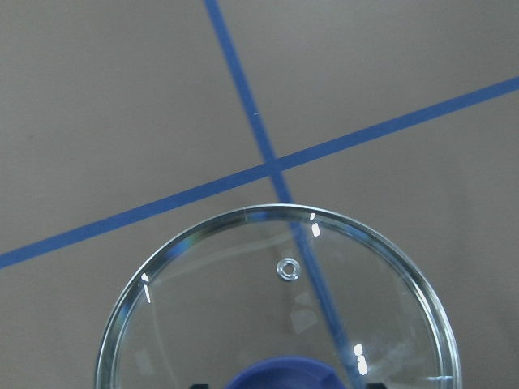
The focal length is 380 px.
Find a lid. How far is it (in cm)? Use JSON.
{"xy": [276, 296], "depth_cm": 26.2}
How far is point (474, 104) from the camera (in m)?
0.285
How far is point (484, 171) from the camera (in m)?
0.281
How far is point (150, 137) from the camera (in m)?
0.278
